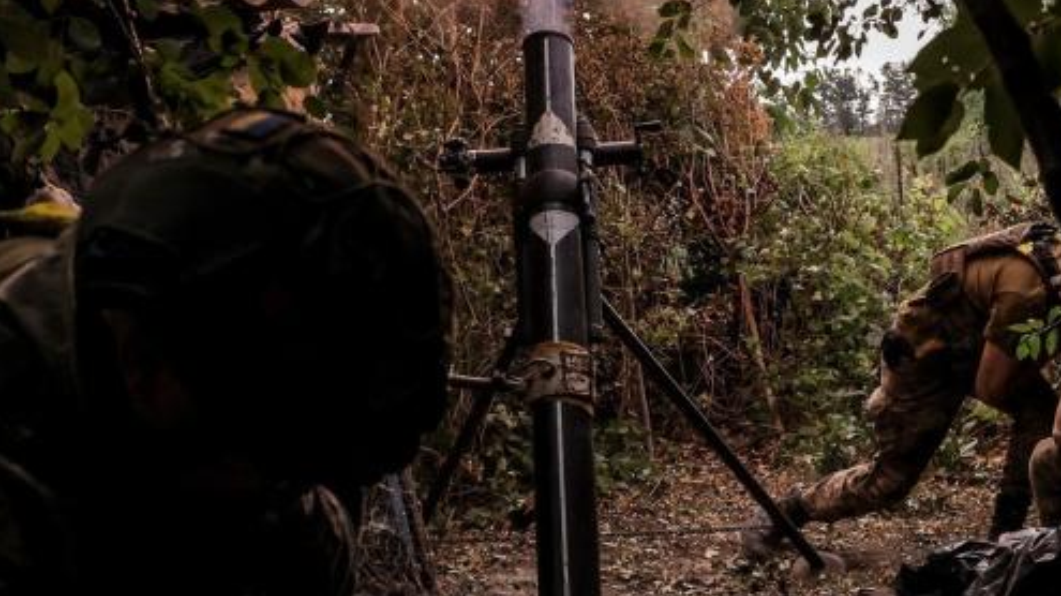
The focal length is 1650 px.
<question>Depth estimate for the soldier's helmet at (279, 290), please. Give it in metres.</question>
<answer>1.25</answer>
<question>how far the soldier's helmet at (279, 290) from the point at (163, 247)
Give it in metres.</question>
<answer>0.09</answer>
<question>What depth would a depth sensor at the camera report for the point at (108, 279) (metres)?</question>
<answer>1.24</answer>
